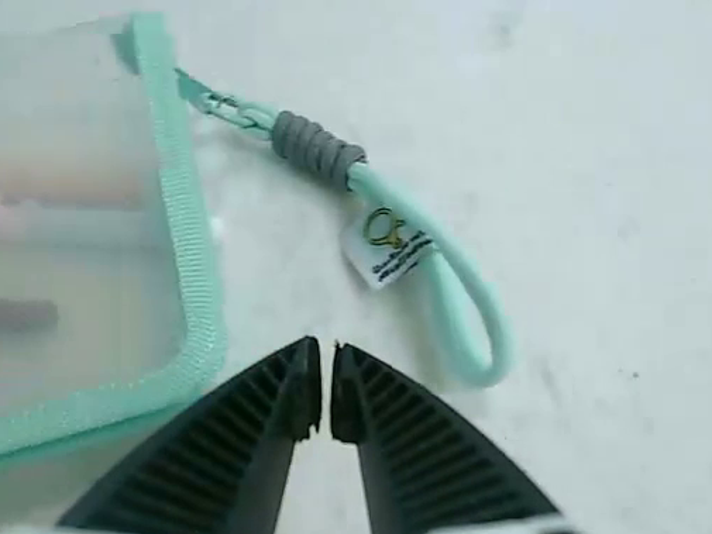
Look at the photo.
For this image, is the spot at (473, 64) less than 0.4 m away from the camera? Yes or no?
Yes.
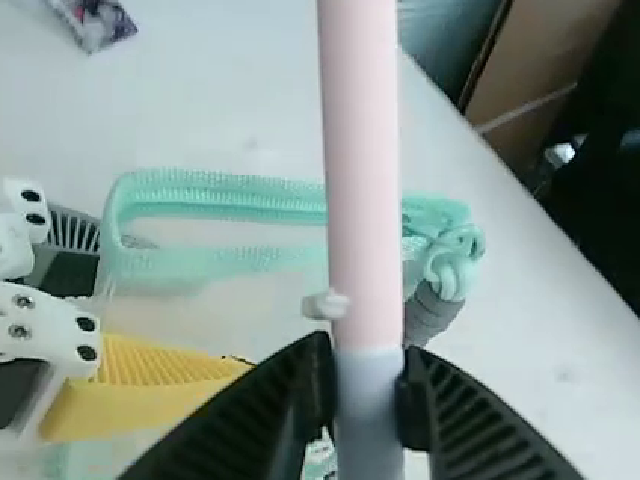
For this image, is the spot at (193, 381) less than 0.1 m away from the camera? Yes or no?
No.
